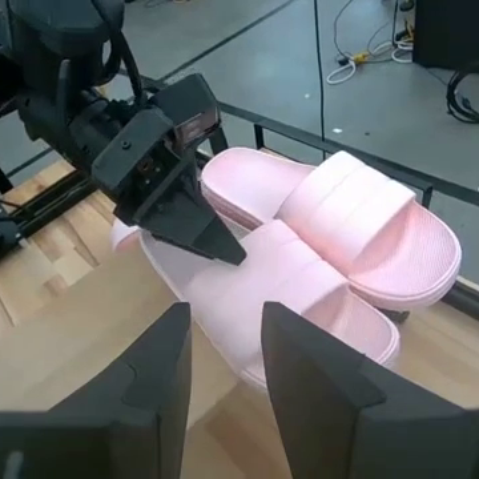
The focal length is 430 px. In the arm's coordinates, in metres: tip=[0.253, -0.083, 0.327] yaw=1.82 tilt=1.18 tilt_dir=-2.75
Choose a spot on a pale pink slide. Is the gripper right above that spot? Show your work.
Pale pink slide: pixel (351, 212)
Spot straight below the gripper: below the image
Gap right in the image ≈ 0.065 m
Gap up in the image ≈ 0.182 m
Image right, in the arm's axes = (cos(yaw), sin(yaw)) = (cos(1.82), sin(1.82)) = (-0.247, 0.969)
Image up, in the arm's axes = (-sin(yaw), cos(yaw)) = (-0.969, -0.247)
Move = gap right * image right + gap up * image up = 0.065 * (-0.247, 0.969) + 0.182 * (-0.969, -0.247) = (-0.192, 0.018) m
New position = tip + move = (0.253, -0.083) + (-0.192, 0.018) = (0.061, -0.065) m
Length of the move = sqrt((-0.192)^2 + 0.018^2) = 0.193 m
Lined up (within 0.02 m)? 0.193 >= 0.02, so no
